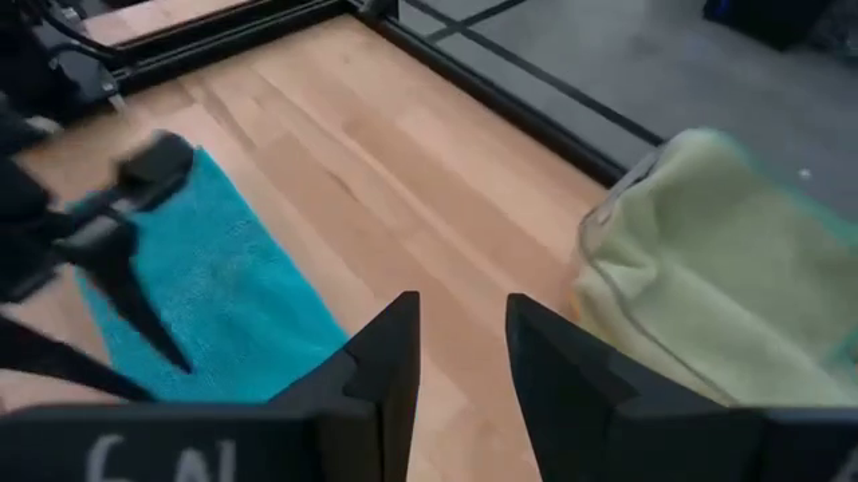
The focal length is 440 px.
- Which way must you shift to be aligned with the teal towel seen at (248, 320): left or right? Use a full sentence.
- The lateral correction needed for the teal towel seen at (248, 320) is to the left.
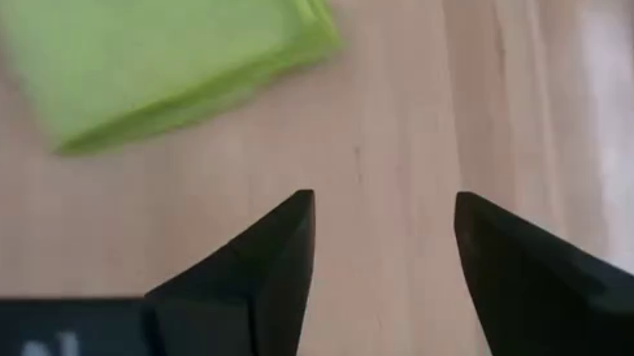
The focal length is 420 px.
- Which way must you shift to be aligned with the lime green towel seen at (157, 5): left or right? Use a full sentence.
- The lateral correction needed for the lime green towel seen at (157, 5) is to the left.
